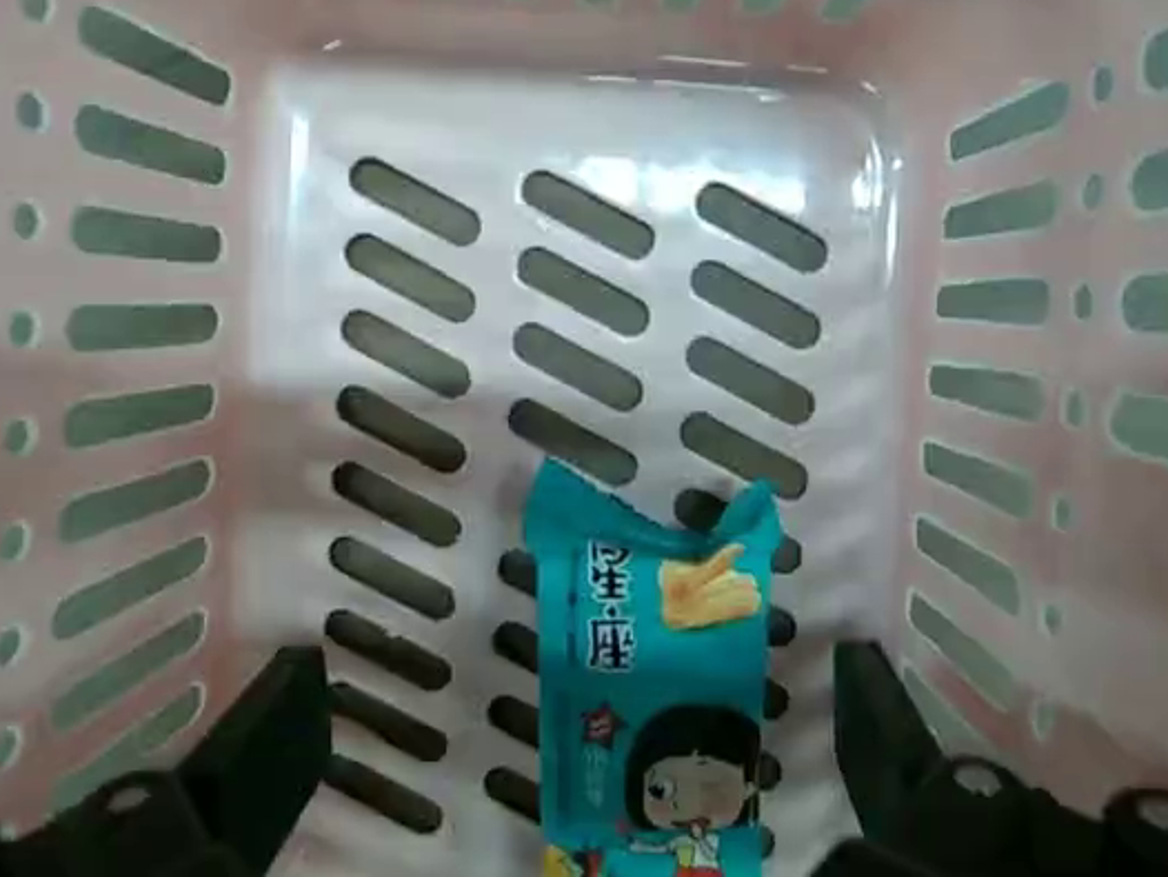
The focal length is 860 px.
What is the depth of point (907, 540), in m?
0.194
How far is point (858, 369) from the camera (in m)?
0.205
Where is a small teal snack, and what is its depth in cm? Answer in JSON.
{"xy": [653, 680], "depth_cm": 17.1}
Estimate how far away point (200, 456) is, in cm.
18.5
